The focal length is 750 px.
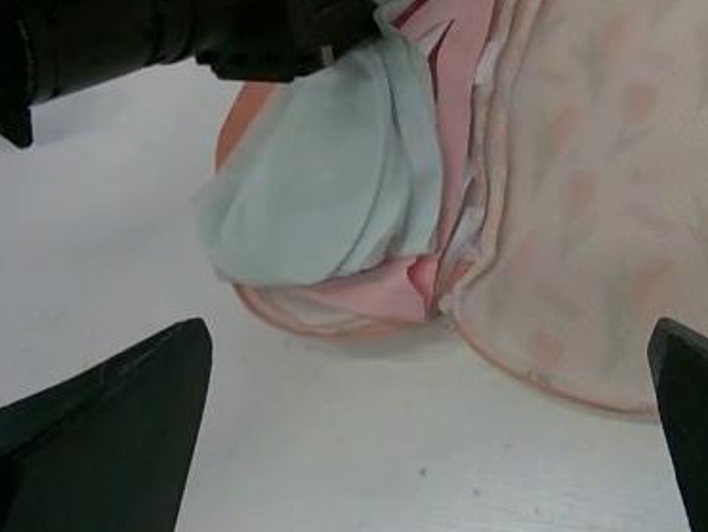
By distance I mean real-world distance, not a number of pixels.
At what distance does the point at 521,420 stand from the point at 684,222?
0.384 ft

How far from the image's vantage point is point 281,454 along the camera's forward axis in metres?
0.445

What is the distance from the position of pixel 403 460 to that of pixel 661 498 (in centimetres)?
13.3

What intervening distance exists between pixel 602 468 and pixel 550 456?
0.082ft

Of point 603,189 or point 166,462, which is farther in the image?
point 603,189

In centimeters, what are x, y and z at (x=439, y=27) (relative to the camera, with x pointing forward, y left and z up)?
(38.5, -4.5, 12.5)

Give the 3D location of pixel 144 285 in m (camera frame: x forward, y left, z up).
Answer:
(0.569, 0.152, -0.013)

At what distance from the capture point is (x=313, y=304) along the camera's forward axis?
1.363 ft

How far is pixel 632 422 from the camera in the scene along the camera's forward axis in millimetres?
313

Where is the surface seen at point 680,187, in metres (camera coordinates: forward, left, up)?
(0.313, -0.142, 0.034)

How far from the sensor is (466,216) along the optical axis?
0.371 meters

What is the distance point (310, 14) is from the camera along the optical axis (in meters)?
0.313

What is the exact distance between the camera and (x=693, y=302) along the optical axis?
0.302m

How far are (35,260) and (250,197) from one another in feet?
1.089

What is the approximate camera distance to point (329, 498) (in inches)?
16.37

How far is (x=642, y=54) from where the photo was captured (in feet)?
1.106

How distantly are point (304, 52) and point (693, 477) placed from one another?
0.243m

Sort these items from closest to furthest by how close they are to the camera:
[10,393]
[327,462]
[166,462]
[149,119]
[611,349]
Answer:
[166,462] → [611,349] → [327,462] → [149,119] → [10,393]

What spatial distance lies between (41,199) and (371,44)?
1.414 ft

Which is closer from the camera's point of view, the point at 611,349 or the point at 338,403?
the point at 611,349

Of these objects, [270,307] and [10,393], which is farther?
[10,393]

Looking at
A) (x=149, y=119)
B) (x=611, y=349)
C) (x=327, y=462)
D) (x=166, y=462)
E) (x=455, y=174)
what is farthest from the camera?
(x=149, y=119)

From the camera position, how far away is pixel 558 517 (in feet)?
1.075
